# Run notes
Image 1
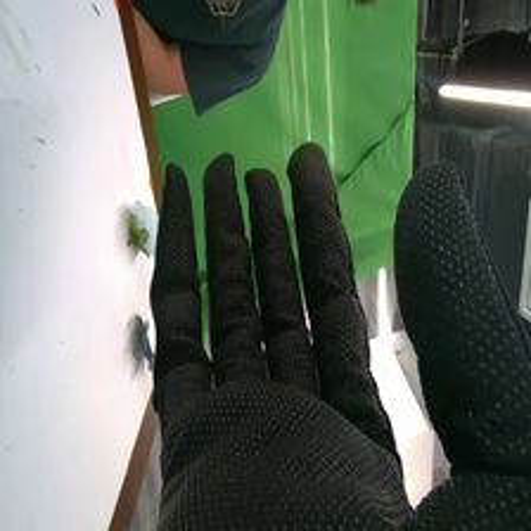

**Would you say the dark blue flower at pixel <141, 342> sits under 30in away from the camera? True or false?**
True

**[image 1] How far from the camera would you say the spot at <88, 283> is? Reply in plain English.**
10.6in or so.

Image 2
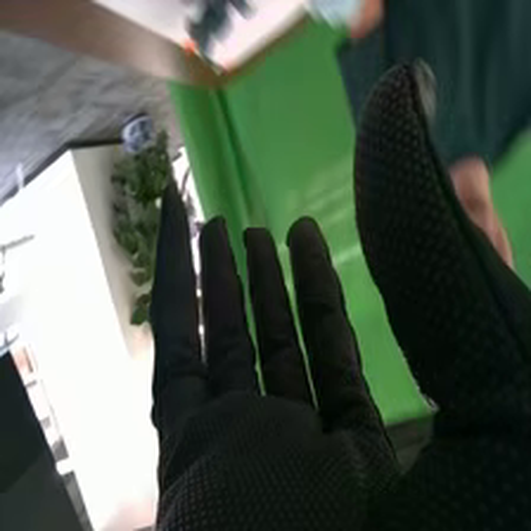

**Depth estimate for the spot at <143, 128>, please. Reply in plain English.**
Its depth is about 107.0in.

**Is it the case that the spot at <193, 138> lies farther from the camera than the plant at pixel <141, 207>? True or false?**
False

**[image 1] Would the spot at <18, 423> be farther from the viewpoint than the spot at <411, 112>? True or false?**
False

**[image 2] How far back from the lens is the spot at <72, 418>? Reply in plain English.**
Approximately 109.0in.

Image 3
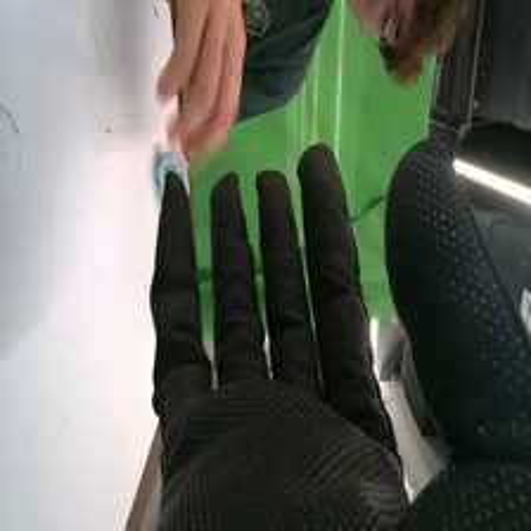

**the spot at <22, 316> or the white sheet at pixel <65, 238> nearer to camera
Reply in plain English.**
The spot at <22, 316> is in front.

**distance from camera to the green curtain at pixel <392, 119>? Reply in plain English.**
That's 55.8in.

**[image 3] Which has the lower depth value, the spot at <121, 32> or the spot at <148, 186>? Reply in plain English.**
The spot at <121, 32> is closer.

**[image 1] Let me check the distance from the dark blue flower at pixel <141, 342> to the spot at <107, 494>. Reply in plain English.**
Close to 4.5in.

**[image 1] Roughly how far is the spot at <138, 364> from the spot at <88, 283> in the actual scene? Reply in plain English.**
About 4.0in apart.

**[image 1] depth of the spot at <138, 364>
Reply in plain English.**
Looks like 13.7in.

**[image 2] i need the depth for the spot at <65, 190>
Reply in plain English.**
Close to 97.7in.

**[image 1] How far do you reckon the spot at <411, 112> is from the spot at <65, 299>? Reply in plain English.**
Looks like 63.1in.

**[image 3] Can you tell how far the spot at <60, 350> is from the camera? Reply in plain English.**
The spot at <60, 350> sits about 7.2in away.

